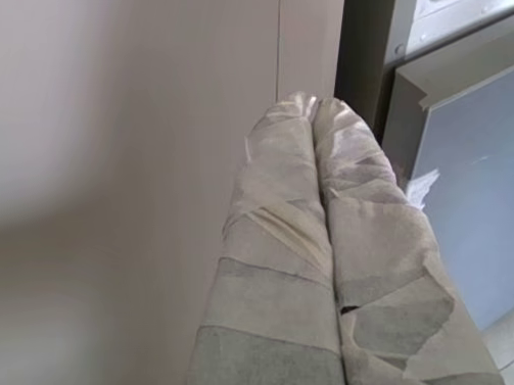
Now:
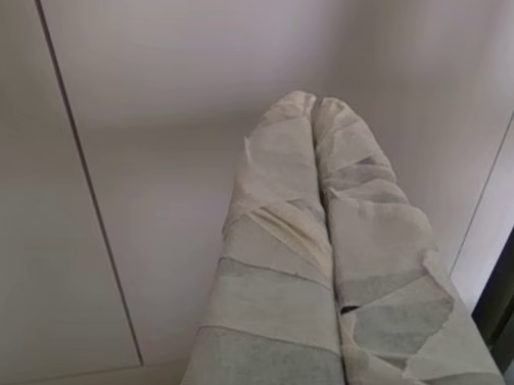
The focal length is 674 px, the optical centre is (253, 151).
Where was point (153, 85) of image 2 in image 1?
out of view
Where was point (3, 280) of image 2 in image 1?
out of view
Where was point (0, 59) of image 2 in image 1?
out of view
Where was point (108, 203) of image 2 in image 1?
out of view
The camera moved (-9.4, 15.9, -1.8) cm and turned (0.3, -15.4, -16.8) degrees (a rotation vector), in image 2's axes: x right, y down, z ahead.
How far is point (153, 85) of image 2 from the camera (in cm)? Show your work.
Match in image 1: out of view, so can't triangulate
Depth ≈ 61.6 cm
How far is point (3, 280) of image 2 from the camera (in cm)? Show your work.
Match in image 1: out of view, so can't triangulate
Depth ≈ 80.4 cm
